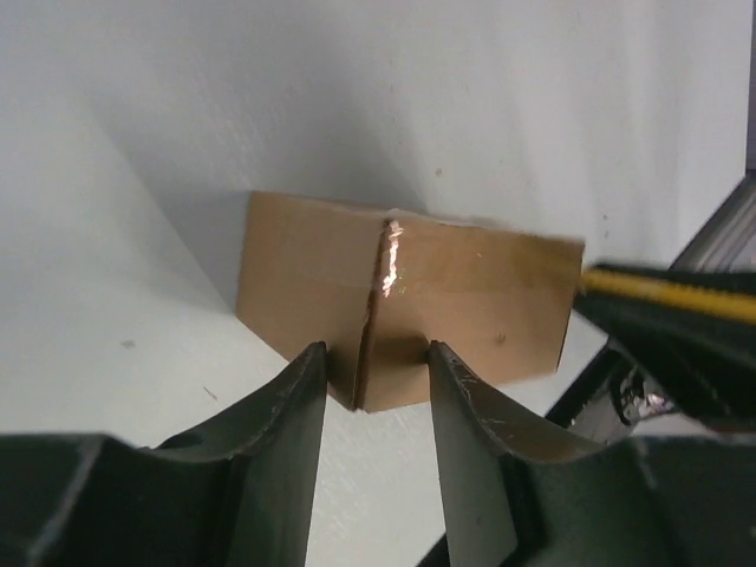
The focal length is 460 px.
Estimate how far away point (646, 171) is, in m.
0.421
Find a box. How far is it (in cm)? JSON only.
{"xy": [371, 282], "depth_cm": 13.6}
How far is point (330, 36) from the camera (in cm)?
21.2
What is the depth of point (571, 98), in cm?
33.0
